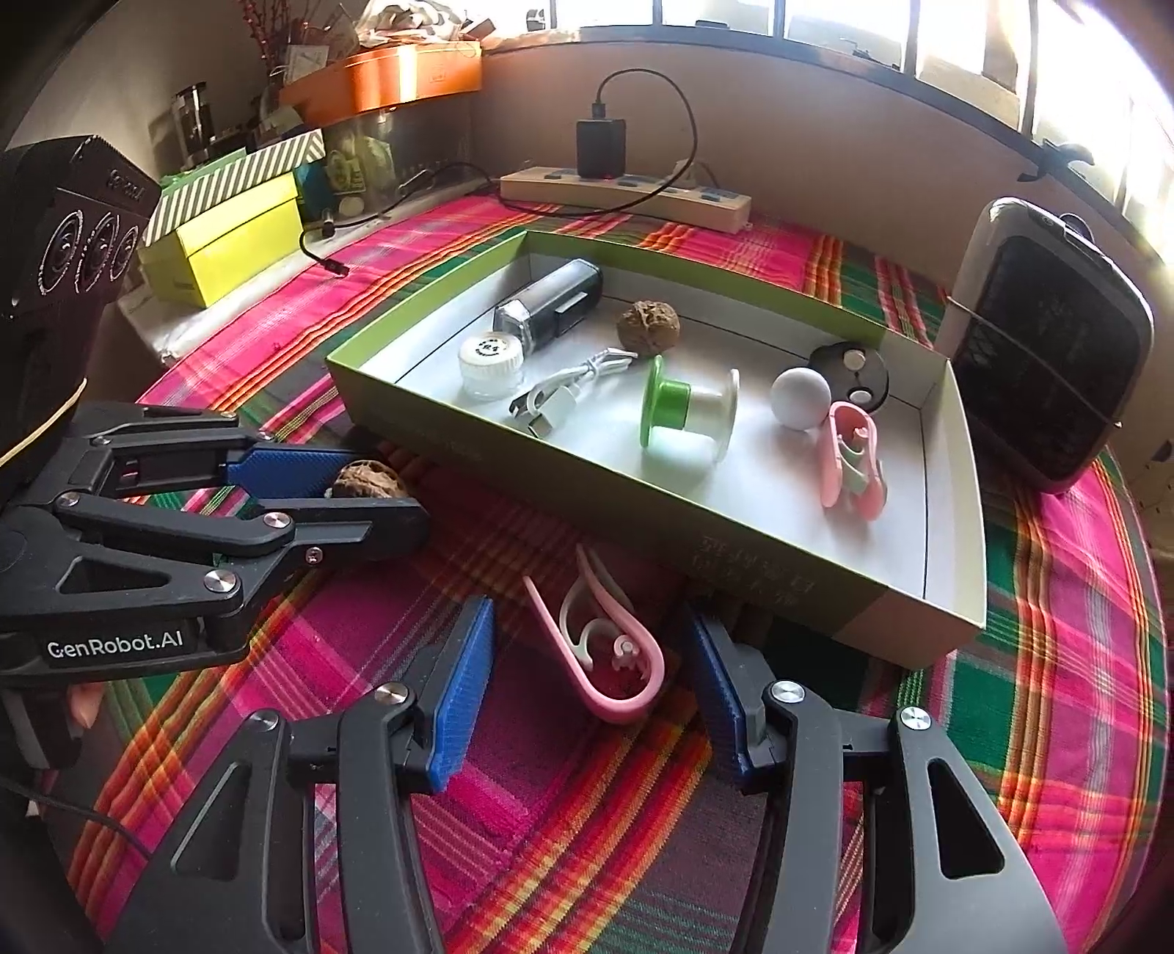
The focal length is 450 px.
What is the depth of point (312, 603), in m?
0.127
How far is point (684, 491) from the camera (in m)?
0.153
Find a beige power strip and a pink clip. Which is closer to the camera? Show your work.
Beige power strip: at (703, 207), depth ~ 32.8 cm
Pink clip: at (633, 647), depth ~ 10.7 cm
Compare the depths: 10.7 < 32.8
Answer: pink clip
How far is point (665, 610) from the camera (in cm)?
12.7
